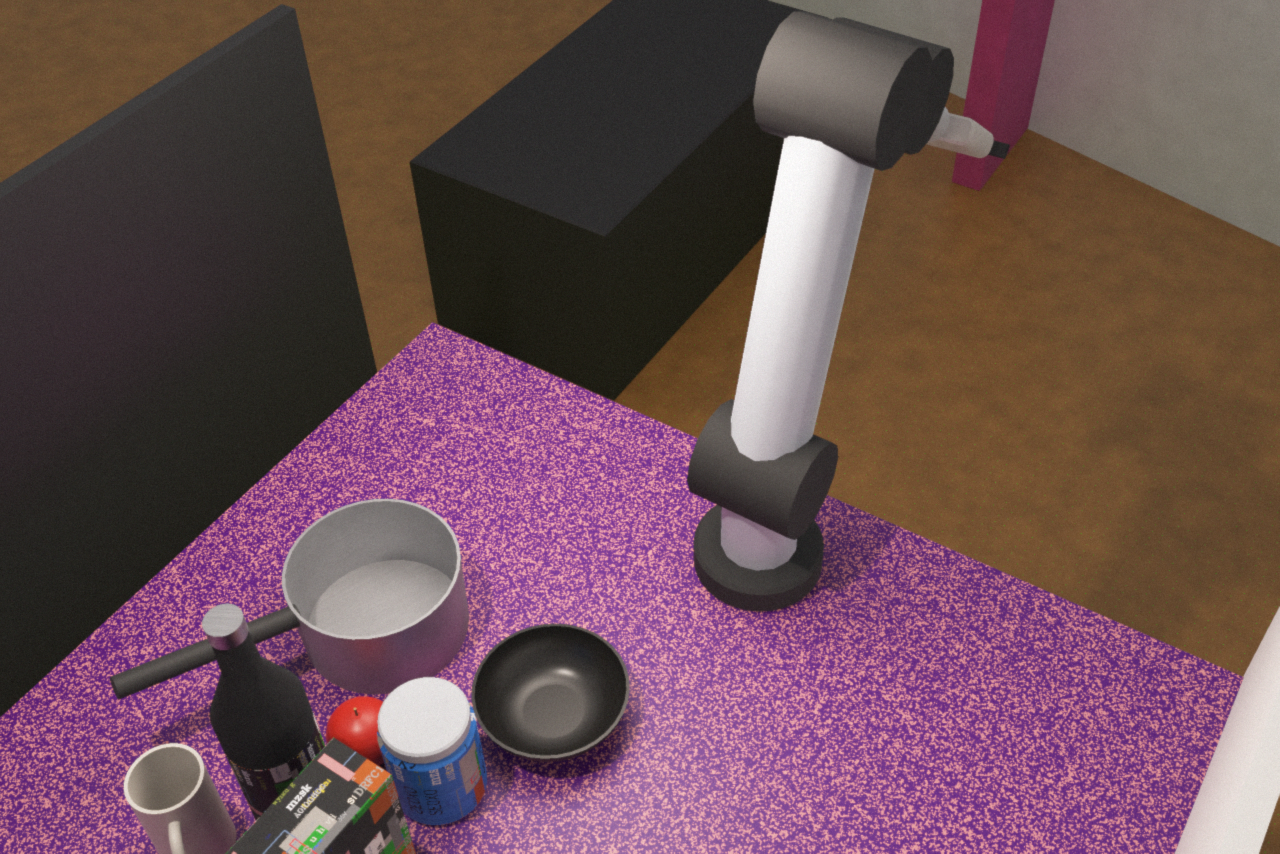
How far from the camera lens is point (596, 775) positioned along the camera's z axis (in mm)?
1253

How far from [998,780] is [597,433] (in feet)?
1.903

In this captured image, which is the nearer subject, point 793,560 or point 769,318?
point 769,318

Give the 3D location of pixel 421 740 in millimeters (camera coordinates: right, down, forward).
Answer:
(-183, 263, 1147)

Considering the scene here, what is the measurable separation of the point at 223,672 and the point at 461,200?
5.553 ft

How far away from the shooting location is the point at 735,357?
283.8cm

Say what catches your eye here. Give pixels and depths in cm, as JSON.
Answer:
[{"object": "pot", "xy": [355, 595], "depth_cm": 139.8}, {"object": "jar", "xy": [432, 750], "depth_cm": 114.0}]

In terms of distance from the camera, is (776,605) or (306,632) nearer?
(306,632)

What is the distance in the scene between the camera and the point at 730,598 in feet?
4.493

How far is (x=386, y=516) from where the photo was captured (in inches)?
54.39

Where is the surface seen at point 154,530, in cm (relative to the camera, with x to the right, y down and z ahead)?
(-56.8, 12.1, 160.1)

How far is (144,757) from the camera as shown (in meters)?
1.150

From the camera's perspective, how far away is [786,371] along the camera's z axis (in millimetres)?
1214

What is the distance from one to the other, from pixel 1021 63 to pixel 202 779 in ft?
8.418

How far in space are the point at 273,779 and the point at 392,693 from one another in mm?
123

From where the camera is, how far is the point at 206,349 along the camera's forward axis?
156.1cm

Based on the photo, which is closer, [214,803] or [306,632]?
[214,803]

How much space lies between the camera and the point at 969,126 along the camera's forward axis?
138.3cm
